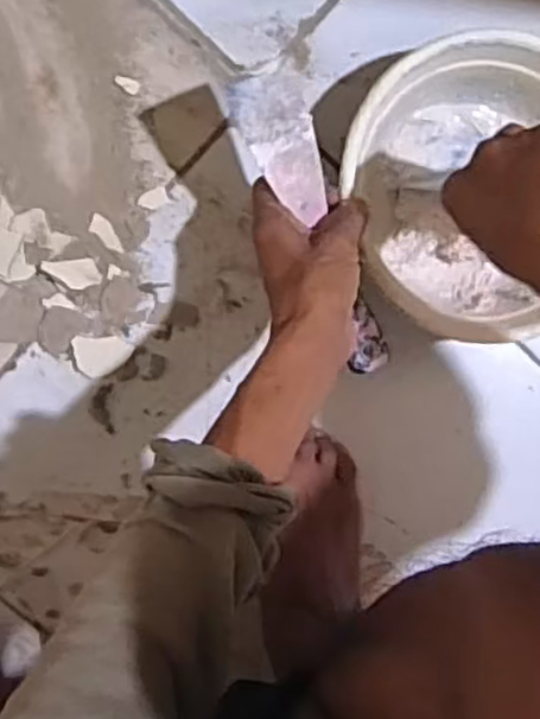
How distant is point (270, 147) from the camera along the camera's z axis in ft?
1.654

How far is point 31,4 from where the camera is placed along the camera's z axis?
562 mm

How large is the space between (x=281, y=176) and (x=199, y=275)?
116 mm

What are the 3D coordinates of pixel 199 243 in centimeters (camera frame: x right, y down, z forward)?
(-5.1, -8.3, 59.4)

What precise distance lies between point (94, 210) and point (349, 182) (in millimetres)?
179

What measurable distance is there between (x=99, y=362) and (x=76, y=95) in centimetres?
18.7

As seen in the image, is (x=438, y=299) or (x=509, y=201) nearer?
(x=509, y=201)

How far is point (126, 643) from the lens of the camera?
34.4cm

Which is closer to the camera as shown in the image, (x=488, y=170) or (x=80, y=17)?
(x=488, y=170)

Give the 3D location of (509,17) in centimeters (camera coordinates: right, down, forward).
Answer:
(17.4, -24.9, 61.5)

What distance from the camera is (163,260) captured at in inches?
23.24

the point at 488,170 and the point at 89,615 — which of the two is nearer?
the point at 89,615

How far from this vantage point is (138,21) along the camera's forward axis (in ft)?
1.876

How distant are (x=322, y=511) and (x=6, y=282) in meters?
0.273

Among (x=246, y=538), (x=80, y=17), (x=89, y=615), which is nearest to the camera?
(x=89, y=615)

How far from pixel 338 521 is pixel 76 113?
342 millimetres

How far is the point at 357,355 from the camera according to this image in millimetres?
543

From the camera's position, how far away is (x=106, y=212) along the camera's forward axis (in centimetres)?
57.9

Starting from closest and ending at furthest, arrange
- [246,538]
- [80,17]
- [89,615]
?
1. [89,615]
2. [246,538]
3. [80,17]

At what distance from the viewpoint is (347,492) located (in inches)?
23.67

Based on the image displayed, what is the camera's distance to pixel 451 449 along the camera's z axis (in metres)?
0.611

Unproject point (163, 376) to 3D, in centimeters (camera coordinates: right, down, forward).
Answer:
(-7.8, 1.3, 59.6)

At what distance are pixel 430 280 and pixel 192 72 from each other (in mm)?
224
